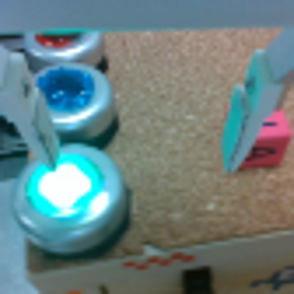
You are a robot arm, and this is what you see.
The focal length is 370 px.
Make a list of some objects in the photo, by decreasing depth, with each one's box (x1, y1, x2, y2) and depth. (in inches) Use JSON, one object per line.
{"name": "round silver push light", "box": [24, 32, 105, 70], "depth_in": 11.8}
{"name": "round silver push light", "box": [35, 63, 116, 144], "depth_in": 10.3}
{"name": "pink cube block", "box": [242, 108, 290, 168], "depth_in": 9.5}
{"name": "round silver push light", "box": [14, 144, 130, 256], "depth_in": 8.4}

